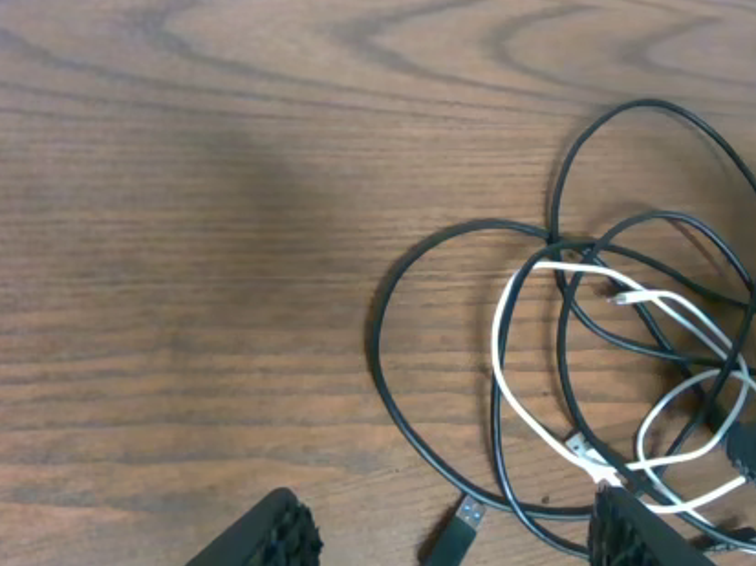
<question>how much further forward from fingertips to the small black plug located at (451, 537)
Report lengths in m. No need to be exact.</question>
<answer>0.13 metres.</answer>
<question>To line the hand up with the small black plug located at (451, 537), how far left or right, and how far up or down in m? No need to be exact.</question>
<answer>Right: 0.00 metres / down: 0.14 metres.</answer>
